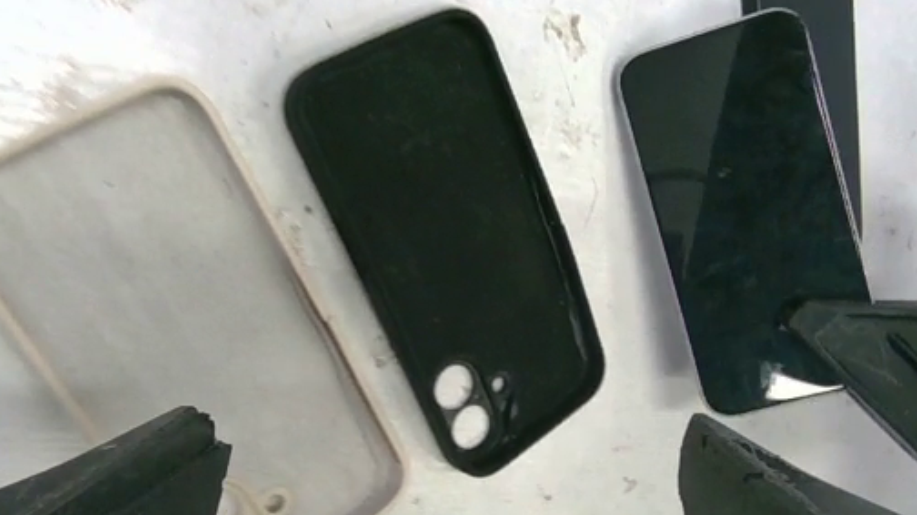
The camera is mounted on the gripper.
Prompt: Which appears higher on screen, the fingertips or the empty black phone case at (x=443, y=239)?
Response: The empty black phone case at (x=443, y=239).

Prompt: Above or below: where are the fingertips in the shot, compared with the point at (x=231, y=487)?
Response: Above.

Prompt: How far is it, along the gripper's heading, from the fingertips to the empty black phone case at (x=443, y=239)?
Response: 11.4 centimetres.

